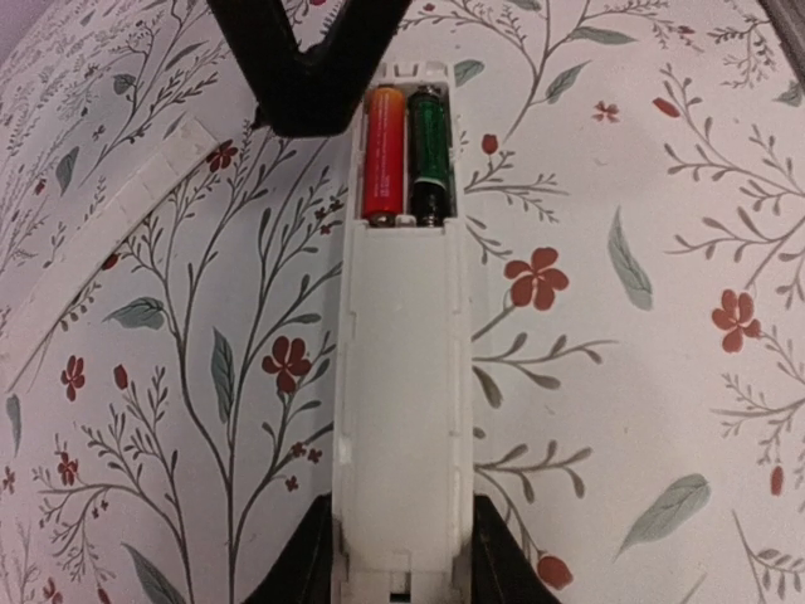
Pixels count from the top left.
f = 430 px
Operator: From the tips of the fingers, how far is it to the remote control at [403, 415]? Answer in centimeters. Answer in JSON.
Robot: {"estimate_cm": 3.0}
